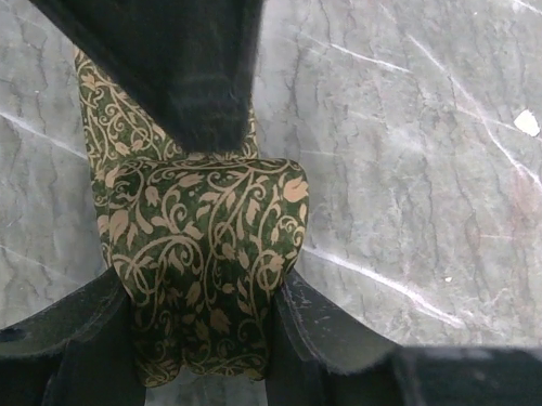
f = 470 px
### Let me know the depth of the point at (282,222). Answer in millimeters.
108

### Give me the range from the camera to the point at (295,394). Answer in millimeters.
74

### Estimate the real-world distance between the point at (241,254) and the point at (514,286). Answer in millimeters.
116

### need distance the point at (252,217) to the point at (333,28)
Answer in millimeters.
104

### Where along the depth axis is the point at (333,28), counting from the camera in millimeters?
180

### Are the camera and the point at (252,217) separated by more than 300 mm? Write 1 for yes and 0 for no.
0

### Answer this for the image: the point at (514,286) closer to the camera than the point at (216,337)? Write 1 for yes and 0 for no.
0

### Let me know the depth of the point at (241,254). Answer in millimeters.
108

